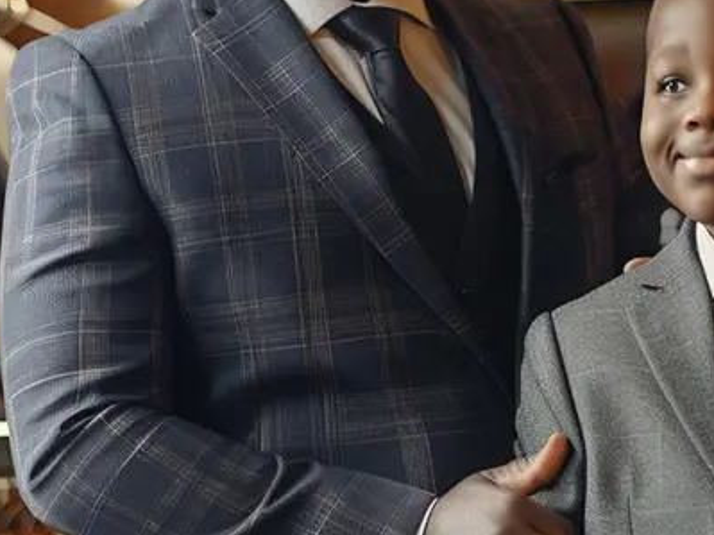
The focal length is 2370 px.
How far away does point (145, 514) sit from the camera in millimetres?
1698

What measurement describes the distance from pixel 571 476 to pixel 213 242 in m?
0.33

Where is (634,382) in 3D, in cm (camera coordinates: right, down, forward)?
(20, 8, 167)

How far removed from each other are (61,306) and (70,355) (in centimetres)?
4

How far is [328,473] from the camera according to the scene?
171 cm

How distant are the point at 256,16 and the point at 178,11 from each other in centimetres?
7

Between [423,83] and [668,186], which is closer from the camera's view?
[668,186]

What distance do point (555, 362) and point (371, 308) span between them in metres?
0.16

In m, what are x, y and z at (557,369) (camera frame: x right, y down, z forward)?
(0.14, 0.07, 1.71)

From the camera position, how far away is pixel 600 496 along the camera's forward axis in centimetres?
165

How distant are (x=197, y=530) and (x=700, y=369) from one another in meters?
0.37

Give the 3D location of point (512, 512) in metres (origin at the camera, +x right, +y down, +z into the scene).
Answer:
(0.11, 0.17, 1.61)

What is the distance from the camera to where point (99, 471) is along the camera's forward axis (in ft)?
5.60

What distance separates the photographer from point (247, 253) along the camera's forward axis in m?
1.79

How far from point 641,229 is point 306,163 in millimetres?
393

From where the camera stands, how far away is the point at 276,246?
70.6 inches

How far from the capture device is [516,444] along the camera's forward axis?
1.81 m

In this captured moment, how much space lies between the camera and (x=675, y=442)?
1.63 m

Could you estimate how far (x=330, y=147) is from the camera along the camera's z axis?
1.80m
